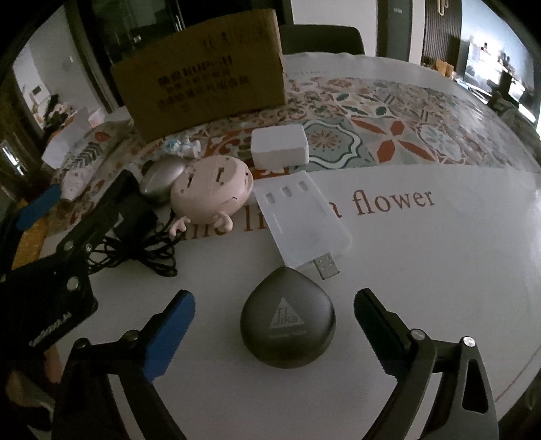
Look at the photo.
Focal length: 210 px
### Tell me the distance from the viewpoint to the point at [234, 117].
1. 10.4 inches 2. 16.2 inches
1

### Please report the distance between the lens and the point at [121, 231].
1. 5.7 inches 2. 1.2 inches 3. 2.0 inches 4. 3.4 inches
1

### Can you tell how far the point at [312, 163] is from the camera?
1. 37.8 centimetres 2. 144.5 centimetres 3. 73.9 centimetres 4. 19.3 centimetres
4

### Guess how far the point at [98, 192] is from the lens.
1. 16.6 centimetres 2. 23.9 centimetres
2

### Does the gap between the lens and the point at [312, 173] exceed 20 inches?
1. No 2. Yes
1

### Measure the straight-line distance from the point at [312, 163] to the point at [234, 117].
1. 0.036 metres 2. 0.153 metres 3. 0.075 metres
2

